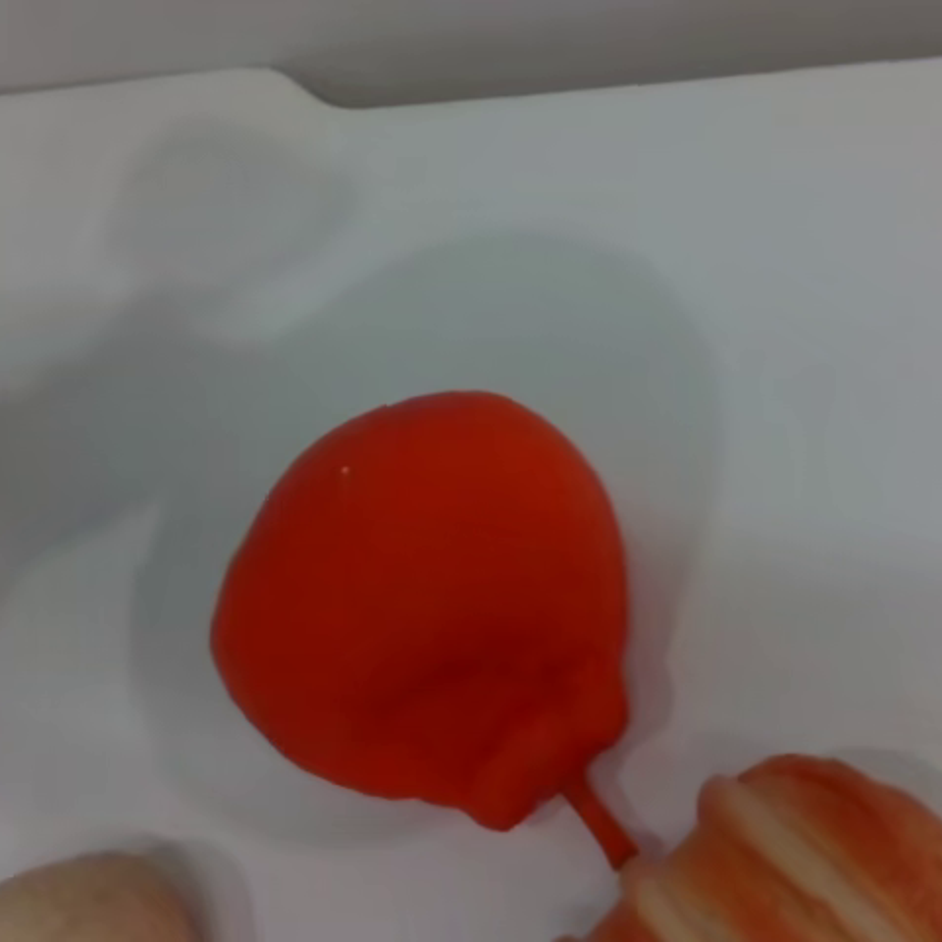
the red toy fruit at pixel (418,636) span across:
7.5cm
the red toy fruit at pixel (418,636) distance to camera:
21.6cm
